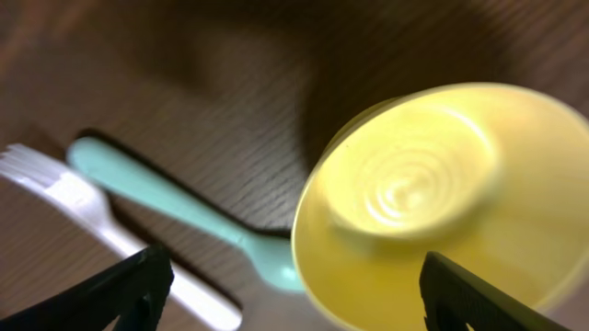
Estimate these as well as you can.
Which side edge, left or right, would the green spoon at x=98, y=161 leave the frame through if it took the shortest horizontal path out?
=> Left
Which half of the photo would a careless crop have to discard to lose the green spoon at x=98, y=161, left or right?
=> Left
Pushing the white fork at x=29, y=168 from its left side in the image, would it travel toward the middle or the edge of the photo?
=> The middle
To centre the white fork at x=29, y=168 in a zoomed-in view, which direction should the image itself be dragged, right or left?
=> Right
